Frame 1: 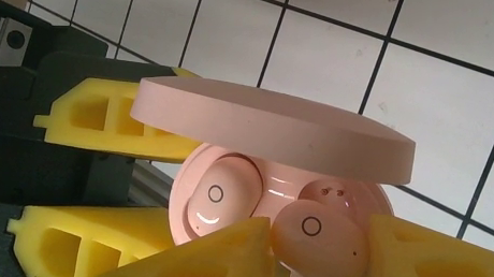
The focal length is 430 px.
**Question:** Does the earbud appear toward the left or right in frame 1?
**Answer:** right

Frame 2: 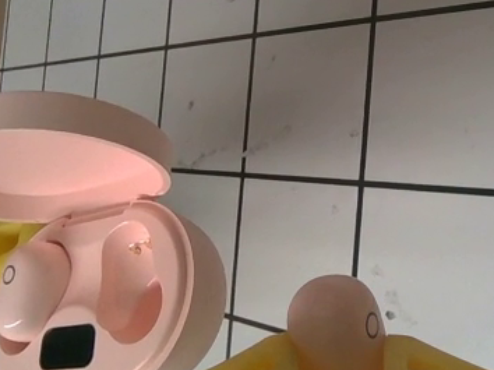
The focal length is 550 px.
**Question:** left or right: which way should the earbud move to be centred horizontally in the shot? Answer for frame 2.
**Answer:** right

